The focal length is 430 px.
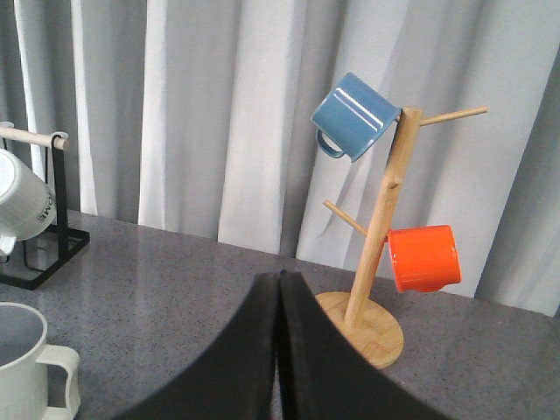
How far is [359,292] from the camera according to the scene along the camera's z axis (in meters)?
0.535

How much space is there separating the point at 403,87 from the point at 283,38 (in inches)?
6.67

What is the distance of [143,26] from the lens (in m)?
0.617

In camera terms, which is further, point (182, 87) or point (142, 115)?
point (142, 115)

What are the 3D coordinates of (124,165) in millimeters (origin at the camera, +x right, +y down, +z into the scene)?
(-251, -56, 713)

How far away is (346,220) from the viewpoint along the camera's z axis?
1.654 feet

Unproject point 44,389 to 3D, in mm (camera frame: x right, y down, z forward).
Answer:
(-195, 159, 363)

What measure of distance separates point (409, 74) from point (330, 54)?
0.109 meters

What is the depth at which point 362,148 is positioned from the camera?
0.436 metres

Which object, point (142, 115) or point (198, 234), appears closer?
point (142, 115)

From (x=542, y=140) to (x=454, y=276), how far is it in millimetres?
248

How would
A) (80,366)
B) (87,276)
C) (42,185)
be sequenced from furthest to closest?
(87,276) > (42,185) > (80,366)

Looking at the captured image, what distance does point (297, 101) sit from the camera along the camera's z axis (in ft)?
2.021

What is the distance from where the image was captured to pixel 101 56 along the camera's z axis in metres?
0.620

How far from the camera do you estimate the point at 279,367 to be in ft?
0.326

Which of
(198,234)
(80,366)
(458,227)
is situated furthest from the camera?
(198,234)

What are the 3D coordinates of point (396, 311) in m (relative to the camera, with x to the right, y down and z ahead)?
(0.169, 0.158, 0.610)

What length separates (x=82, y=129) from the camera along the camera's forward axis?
2.165 feet

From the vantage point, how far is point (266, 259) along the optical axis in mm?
684

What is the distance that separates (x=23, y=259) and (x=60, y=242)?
2.02 inches

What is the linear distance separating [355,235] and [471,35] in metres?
0.313

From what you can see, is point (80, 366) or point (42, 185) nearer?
point (80, 366)

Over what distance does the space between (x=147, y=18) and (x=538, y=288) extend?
676mm
